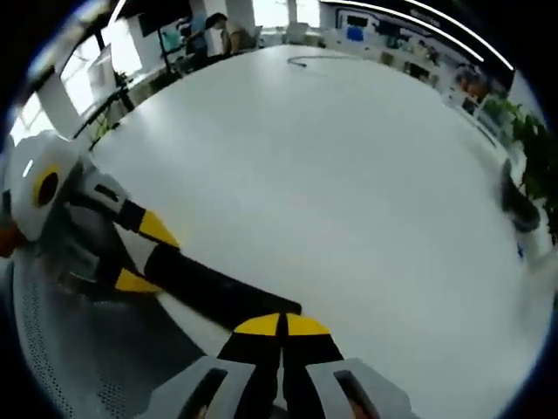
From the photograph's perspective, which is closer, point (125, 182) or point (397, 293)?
point (397, 293)

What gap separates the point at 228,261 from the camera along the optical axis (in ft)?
0.52

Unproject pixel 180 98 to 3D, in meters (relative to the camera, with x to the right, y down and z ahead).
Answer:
(-0.276, -0.353, 0.367)

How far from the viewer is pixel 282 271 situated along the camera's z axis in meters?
0.15

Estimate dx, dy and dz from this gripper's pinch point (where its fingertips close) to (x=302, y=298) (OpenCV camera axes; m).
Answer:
(0.007, 0.005, 0.014)

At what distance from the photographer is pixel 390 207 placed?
0.577ft

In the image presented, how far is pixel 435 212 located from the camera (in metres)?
0.17

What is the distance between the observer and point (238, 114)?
0.28 metres

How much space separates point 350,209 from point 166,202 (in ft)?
0.70

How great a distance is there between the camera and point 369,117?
25.9 cm

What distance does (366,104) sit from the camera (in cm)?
28.4

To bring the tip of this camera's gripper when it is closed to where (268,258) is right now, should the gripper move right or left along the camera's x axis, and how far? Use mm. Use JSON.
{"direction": "left", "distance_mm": 22}

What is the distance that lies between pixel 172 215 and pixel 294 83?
15.22 inches

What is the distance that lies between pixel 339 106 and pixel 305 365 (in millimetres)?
365

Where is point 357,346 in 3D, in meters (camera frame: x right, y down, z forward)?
(0.063, 0.099, 0.118)

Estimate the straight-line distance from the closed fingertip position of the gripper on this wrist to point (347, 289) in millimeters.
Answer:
48

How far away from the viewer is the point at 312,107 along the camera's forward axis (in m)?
0.27

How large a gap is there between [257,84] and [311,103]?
17.3 centimetres

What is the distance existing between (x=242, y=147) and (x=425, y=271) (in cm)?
26.4

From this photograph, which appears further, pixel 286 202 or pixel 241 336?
pixel 286 202

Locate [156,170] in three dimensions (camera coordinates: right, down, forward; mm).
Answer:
(-188, -83, 227)

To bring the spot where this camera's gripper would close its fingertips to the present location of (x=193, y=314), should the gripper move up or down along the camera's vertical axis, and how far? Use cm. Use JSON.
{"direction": "down", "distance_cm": 2.3}

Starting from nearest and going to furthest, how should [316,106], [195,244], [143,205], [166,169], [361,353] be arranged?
[361,353], [195,244], [143,205], [166,169], [316,106]

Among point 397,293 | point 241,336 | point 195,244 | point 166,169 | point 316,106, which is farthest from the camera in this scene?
point 316,106

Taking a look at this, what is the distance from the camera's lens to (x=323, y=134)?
23.4 centimetres

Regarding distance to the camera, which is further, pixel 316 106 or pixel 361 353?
pixel 316 106

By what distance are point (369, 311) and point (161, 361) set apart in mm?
189
